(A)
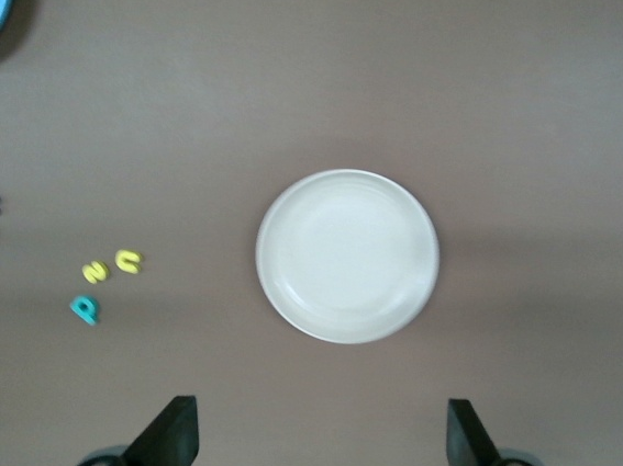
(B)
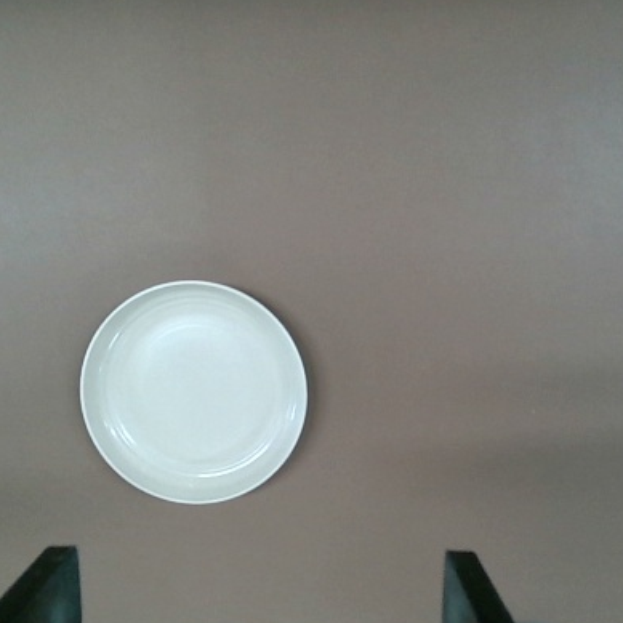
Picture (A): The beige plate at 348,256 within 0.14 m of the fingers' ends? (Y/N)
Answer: N
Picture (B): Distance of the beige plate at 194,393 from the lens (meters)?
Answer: 0.559
